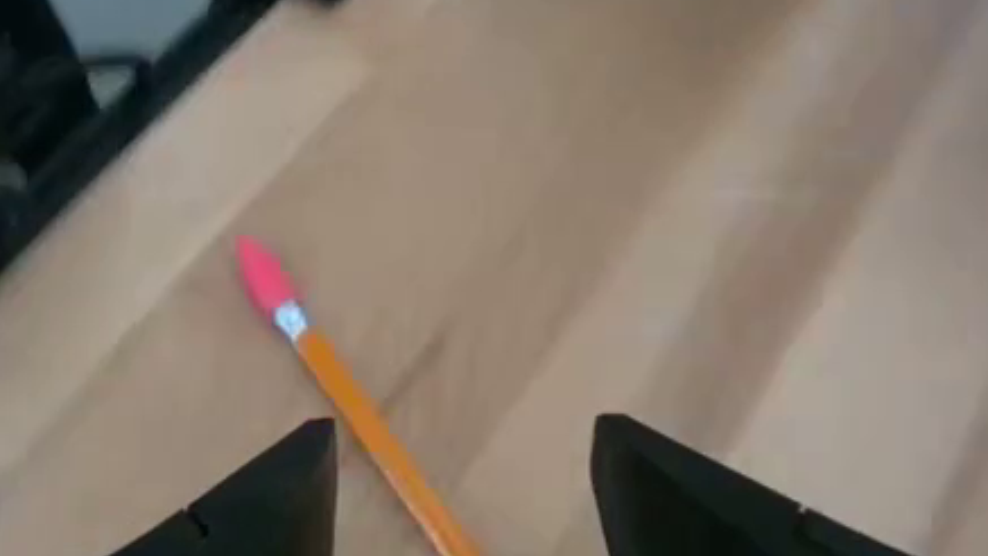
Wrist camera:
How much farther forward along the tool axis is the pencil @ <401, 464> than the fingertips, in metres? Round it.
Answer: Around 0.05 metres to go.
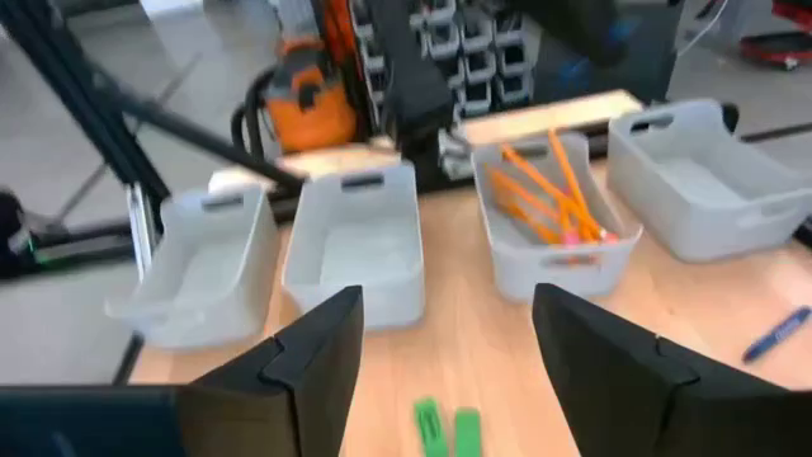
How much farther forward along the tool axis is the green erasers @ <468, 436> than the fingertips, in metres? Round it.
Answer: Around 0.16 metres to go.
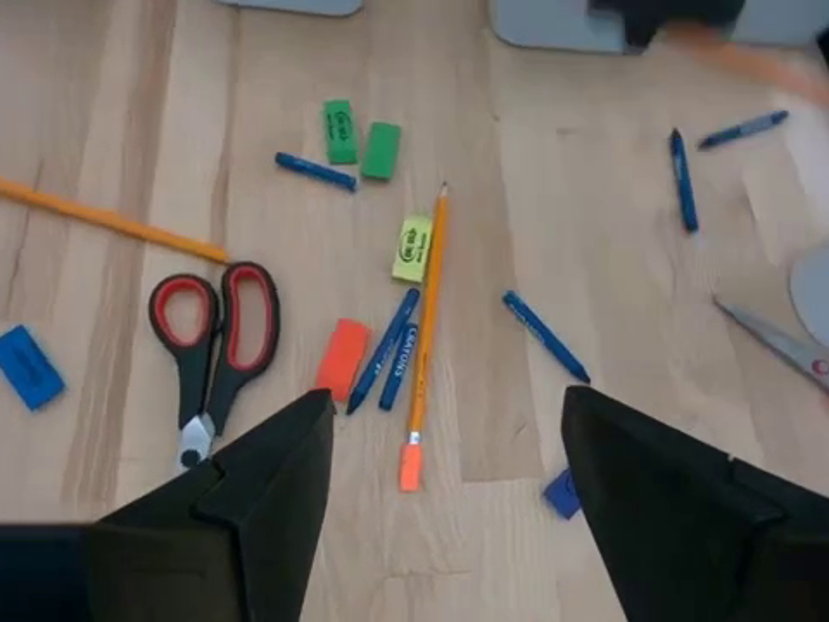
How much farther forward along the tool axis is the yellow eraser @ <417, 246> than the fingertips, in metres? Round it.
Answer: Around 0.26 metres to go.
